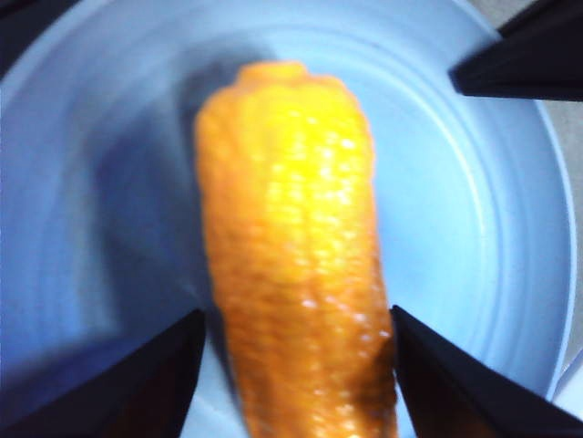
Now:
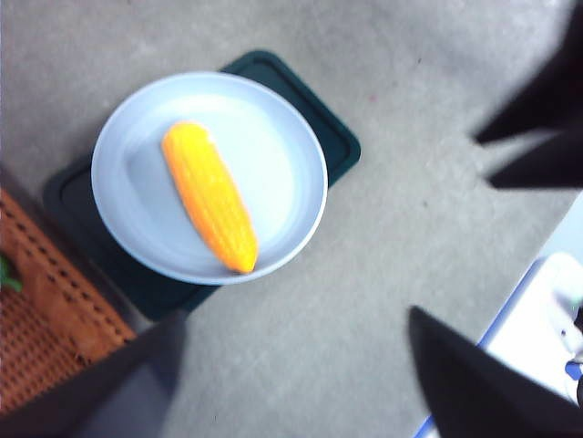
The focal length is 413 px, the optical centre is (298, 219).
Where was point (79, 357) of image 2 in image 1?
out of view
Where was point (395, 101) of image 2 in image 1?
out of view
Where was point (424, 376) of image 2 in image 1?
on the gripper
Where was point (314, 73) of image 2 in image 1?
out of view
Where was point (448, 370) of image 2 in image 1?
on the gripper
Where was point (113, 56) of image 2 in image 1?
out of view
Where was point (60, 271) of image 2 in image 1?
out of view
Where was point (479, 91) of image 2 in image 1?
out of view
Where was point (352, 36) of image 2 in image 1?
out of view
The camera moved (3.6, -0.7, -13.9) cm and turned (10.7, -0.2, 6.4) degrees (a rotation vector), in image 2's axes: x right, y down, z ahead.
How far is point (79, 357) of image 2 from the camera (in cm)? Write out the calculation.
Match in image 1: out of view, so can't triangulate
Depth ≈ 31.4 cm
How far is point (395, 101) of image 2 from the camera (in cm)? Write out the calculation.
Match in image 1: out of view, so can't triangulate
Depth ≈ 47.6 cm
